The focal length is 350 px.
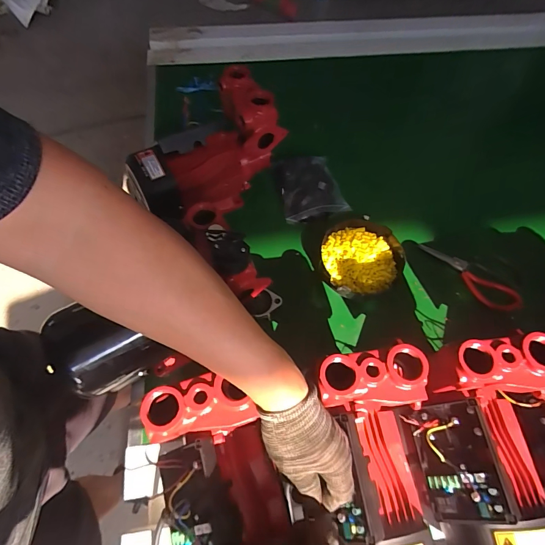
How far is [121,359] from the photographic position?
0.351m

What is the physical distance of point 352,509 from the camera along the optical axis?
0.359 metres

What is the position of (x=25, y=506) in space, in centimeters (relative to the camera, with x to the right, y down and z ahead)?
(-26.8, 25.4, 37.5)

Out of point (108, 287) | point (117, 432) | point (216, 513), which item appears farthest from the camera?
point (117, 432)

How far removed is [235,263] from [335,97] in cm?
74.5

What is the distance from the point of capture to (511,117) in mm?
867

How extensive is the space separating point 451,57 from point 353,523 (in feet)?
3.252

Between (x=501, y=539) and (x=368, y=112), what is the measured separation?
93.2 centimetres

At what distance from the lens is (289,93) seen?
928 millimetres

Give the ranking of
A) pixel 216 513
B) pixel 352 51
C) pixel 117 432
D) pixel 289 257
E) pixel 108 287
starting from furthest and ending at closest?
pixel 117 432 > pixel 352 51 > pixel 289 257 > pixel 216 513 > pixel 108 287

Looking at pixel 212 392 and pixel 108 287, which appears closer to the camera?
pixel 108 287

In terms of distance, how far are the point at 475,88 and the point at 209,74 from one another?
67.1cm

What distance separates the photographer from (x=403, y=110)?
3.082ft

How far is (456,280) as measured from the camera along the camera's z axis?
2.035 feet

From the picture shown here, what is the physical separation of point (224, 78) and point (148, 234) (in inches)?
16.03

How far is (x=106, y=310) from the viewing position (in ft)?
0.896

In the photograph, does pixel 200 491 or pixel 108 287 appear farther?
pixel 200 491

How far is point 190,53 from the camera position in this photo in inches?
34.23

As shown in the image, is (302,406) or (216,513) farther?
(216,513)

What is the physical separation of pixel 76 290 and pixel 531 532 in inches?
19.80

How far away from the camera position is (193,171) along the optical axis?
58.1cm

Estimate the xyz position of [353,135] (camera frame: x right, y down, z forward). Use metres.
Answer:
(0.233, -0.392, 0.993)

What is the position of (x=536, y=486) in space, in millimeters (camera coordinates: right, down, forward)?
(304, 245, 397)
